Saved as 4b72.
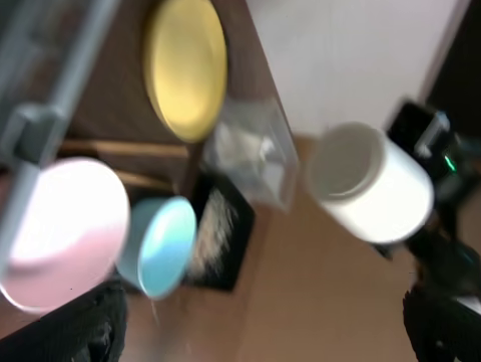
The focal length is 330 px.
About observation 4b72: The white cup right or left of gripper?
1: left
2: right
2
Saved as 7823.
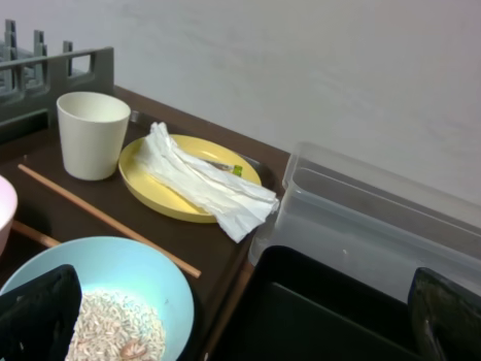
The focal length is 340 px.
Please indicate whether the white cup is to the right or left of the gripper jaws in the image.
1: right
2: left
2
